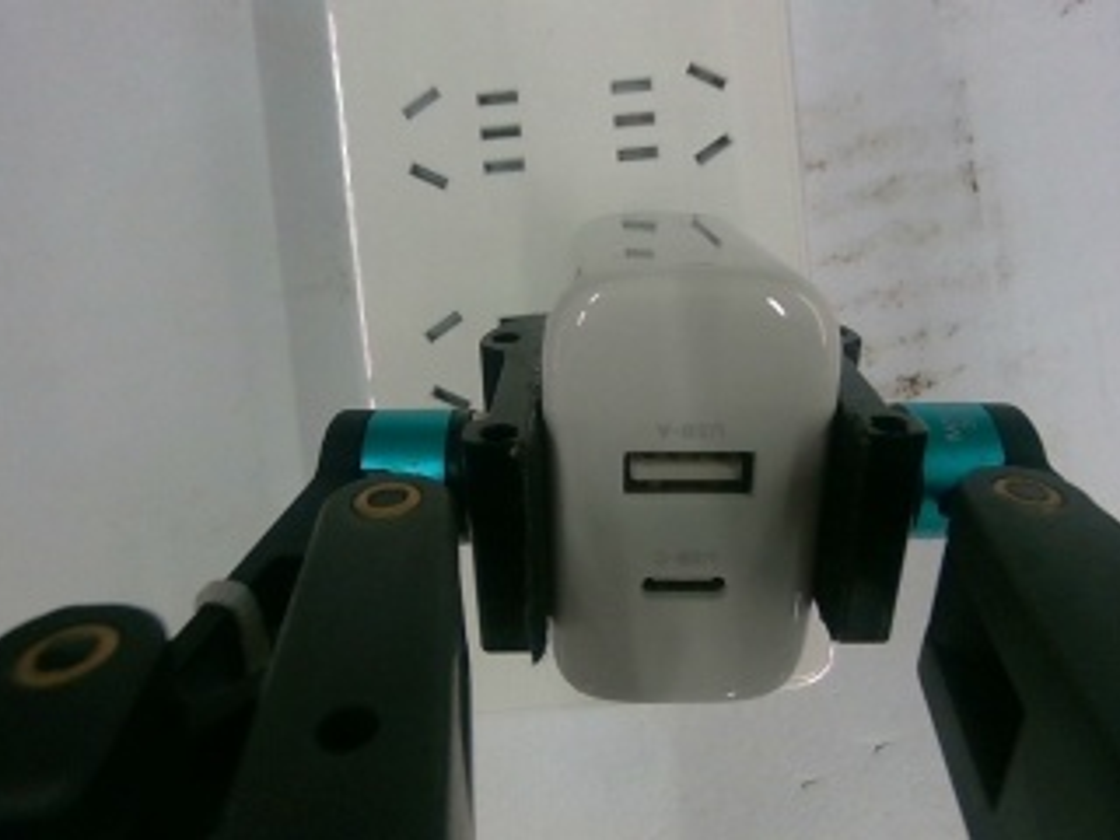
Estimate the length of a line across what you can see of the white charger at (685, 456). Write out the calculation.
Real size ≈ 3.2 cm
Endpoints: (554, 456), (824, 456)
Size in pixels = 824 − 554 = 270 px
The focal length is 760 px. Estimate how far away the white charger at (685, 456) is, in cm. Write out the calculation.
Distance = focal length × real size ÷ size in pixels = 760 × 3.2 ÷ 270 = 9.0 cm
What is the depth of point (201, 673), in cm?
6.3
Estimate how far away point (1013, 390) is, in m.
0.175
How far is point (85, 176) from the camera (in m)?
0.171
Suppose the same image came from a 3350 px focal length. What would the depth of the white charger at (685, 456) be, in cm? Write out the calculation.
Distance = focal length × real size ÷ size in pixels = 3350 × 3.2 ÷ 270 = 39.7 cm
